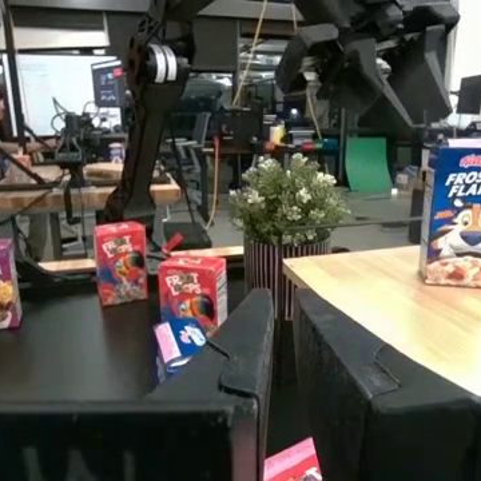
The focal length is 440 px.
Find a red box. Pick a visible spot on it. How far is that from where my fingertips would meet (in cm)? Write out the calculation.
Where the fingertips would meet: at (296, 317), depth ≈ 10.9 cm
Red box: at (191, 274), depth ≈ 51.2 cm
Ahead = object depth - fingertip depth = 51.2 - 10.9 = 40.3 cm
Right of the fingertips ≈ -8.3 cm
Down from the fingertips ≈ 1.8 cm
Distance = √(ahead² + right² + down²) = √(40.3² + (-8.3)² + 1.8²) = 41.2 cm
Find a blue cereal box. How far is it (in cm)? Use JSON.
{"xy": [480, 167], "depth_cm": 37.4}
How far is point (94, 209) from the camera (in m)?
1.747
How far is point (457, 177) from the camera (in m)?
0.379
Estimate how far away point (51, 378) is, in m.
0.499
